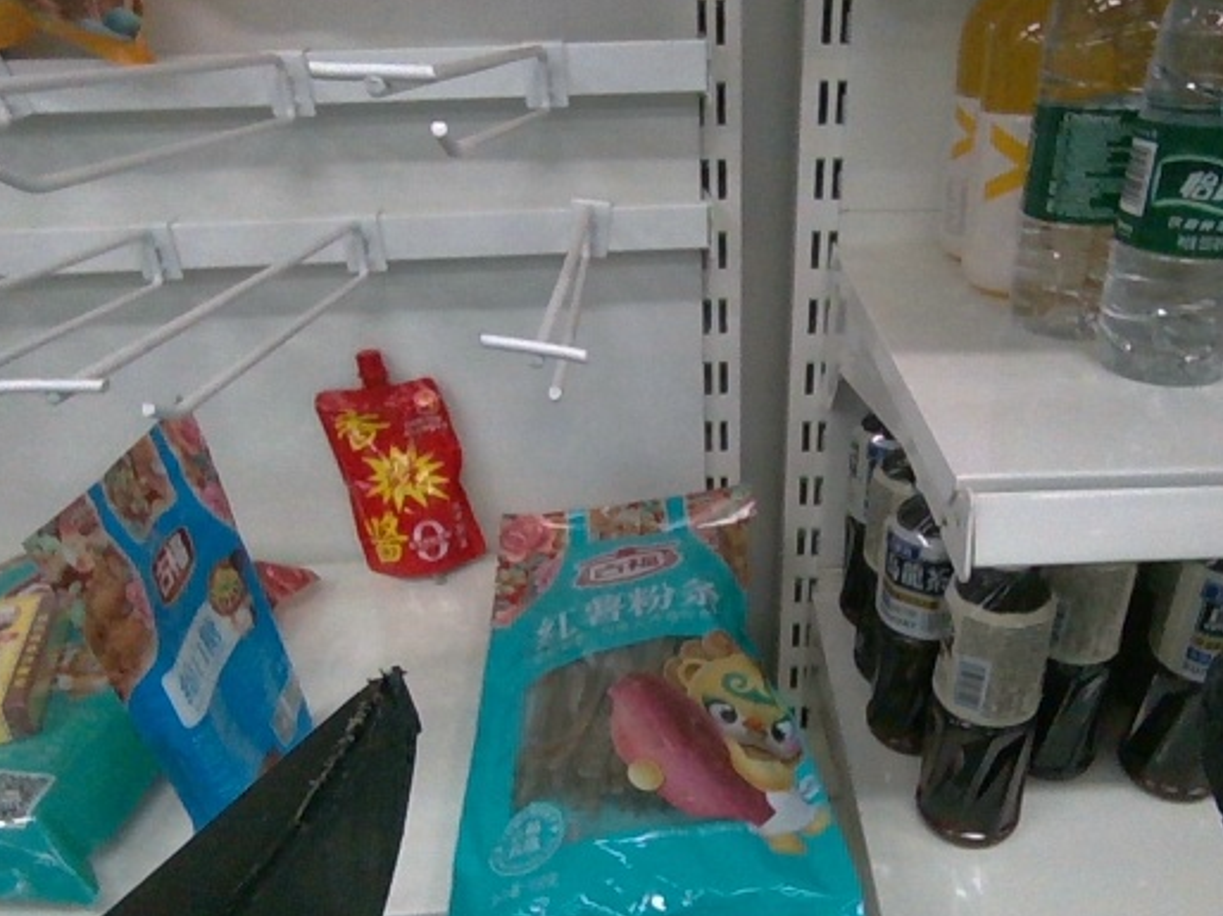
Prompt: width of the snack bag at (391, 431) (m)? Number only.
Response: 0.090

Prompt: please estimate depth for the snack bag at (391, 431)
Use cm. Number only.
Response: 70.6

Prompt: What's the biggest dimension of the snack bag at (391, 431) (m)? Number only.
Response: 0.180

